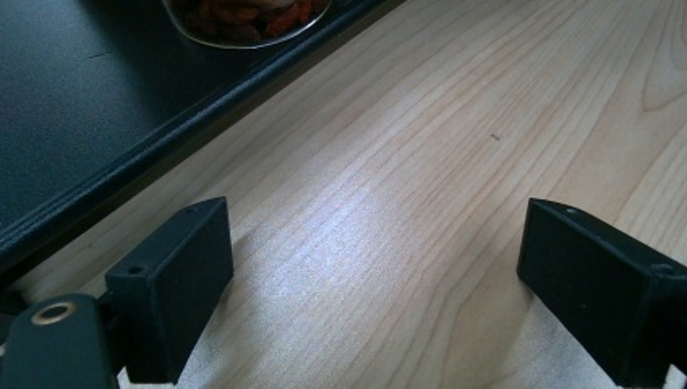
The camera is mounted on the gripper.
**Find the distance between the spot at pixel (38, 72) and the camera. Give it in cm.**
12.5 cm

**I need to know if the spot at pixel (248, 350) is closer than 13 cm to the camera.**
yes

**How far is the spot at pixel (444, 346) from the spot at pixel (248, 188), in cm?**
7.4 cm

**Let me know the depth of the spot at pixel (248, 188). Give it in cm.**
11.5 cm

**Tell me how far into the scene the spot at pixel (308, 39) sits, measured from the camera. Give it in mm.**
120 mm

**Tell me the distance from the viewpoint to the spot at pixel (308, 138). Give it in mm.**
124 mm

